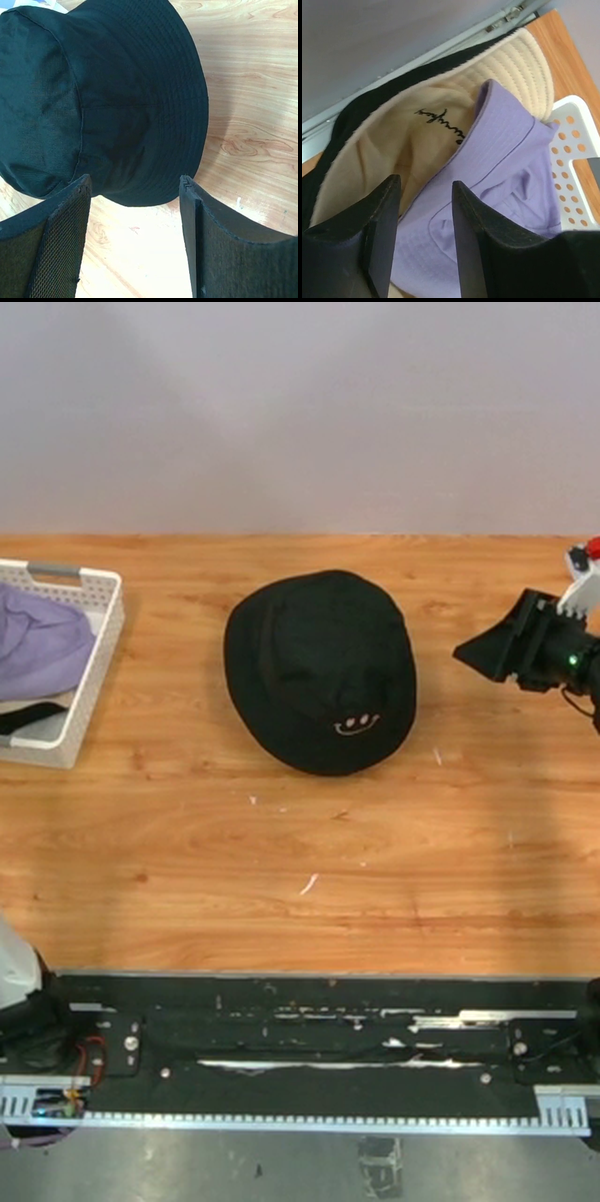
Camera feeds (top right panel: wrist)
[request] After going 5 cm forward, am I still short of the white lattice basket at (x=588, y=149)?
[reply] yep
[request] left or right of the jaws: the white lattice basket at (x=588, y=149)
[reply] right
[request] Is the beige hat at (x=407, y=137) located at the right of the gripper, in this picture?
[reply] nope
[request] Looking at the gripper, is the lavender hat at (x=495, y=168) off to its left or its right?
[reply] right
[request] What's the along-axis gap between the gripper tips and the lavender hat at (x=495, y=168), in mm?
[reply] roughly 24 mm
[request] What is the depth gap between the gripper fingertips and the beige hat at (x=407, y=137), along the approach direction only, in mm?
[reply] roughly 30 mm
